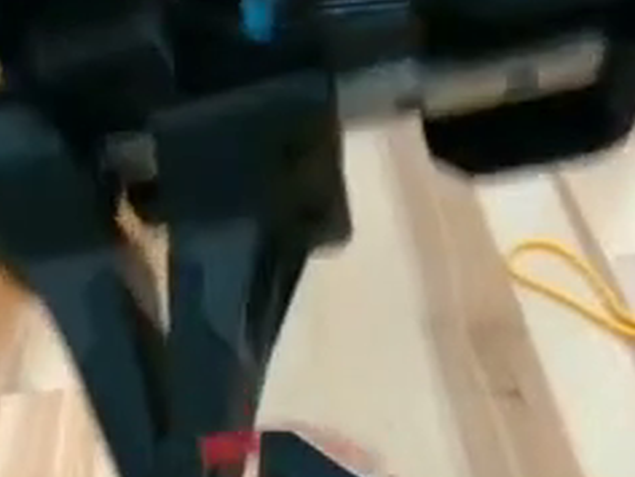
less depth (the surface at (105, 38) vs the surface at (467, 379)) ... The surface at (105, 38)
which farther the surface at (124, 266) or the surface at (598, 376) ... The surface at (598, 376)
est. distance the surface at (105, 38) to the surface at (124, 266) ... 4 cm
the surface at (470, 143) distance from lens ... 19 cm
